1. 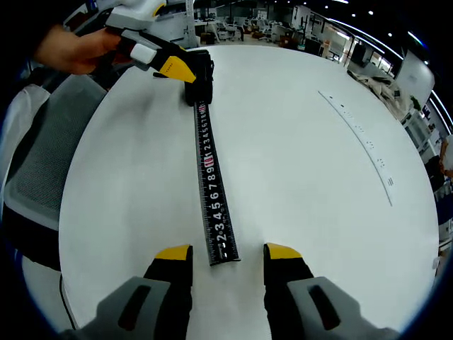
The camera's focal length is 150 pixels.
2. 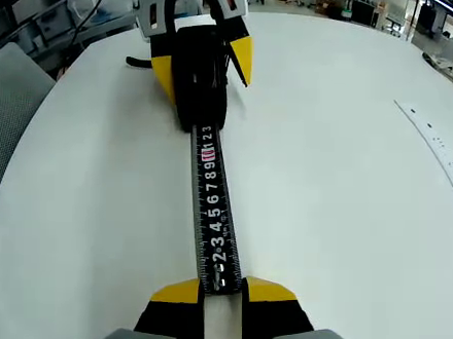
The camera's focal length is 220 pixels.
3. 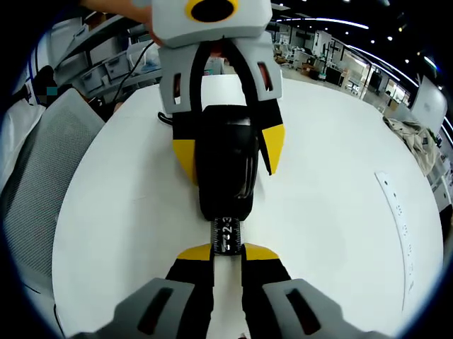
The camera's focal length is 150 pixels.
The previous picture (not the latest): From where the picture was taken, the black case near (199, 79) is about 15.9 cm away.
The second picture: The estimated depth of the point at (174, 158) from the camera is 18.1 cm.
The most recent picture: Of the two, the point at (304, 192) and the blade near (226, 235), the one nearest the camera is the blade near (226, 235).
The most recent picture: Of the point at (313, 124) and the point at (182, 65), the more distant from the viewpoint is the point at (313, 124).
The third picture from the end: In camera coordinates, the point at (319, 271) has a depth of 11.1 cm.
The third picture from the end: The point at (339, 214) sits 13.9 cm from the camera.
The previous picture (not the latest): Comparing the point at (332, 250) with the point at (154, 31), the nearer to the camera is the point at (332, 250).
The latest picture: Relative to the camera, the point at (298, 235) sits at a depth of 12.9 cm.
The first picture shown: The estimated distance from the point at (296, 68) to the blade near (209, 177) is 43.3 cm.
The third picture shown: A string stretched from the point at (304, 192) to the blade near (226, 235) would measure 10.4 cm.
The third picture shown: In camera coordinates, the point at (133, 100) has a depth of 34.4 cm.
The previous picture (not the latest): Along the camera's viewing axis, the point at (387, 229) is 13.4 cm out.
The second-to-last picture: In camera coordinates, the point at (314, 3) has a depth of 340.3 cm.
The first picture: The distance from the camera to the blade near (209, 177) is 15.2 cm.
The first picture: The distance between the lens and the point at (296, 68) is 33.6 cm.
